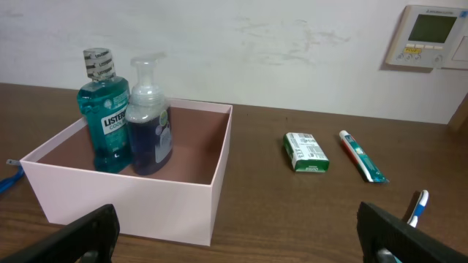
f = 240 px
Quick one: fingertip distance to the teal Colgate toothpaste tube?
approximately 38.0 centimetres
